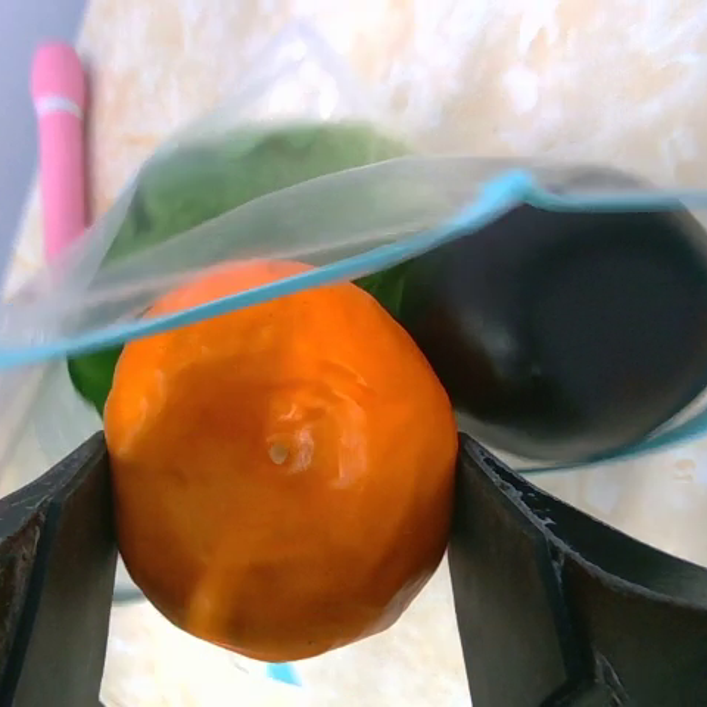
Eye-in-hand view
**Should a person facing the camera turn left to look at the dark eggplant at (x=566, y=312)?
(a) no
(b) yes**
b

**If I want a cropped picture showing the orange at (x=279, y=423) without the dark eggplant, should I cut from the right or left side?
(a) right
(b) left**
a

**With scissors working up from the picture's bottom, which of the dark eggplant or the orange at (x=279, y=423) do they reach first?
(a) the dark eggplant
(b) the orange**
b

